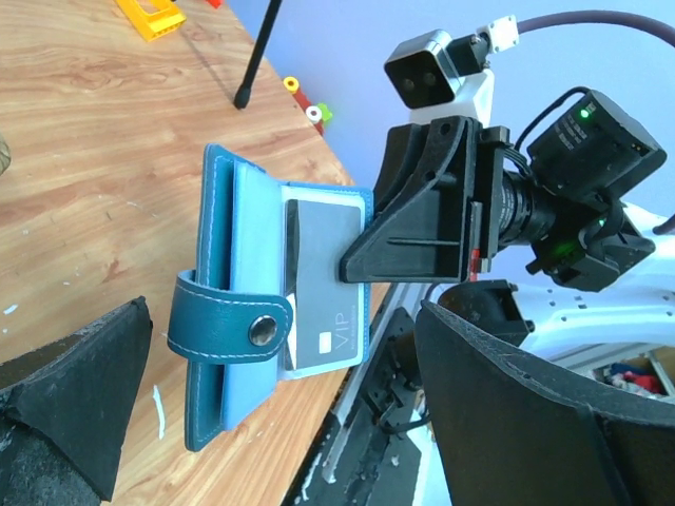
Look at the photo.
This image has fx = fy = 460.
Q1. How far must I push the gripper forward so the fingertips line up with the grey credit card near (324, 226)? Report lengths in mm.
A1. 84

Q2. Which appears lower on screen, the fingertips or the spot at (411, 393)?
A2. the spot at (411, 393)

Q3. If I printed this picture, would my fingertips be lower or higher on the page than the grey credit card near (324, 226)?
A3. lower

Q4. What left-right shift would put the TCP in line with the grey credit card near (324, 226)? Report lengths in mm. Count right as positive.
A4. 20

